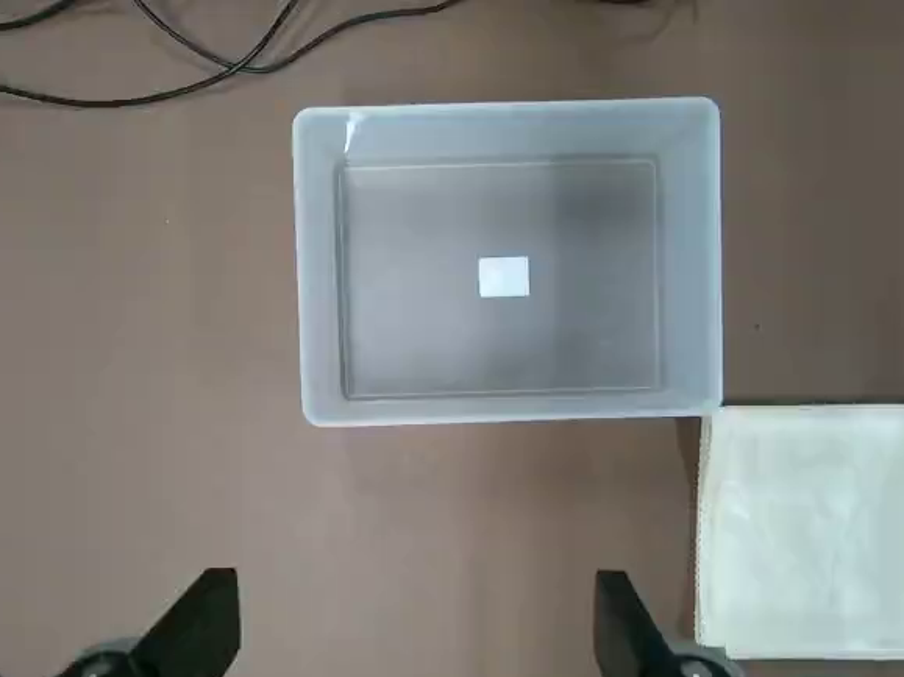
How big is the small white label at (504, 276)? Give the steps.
True size ≈ 4.6 cm
Edges: (478, 276), (528, 276)
Size in pixels = 528 - 478 = 50 px
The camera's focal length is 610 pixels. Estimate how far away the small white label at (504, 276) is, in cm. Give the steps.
Depth = focal length · true size / size in pixels = 610 · 4.6 / 50 = 56.1 cm
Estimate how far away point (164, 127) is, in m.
0.553
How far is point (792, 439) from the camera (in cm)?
56.0
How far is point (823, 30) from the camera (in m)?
0.547
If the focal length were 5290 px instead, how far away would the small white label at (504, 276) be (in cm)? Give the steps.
Depth = focal length · true size / size in pixels = 5290 · 4.6 / 50 = 486.7 cm
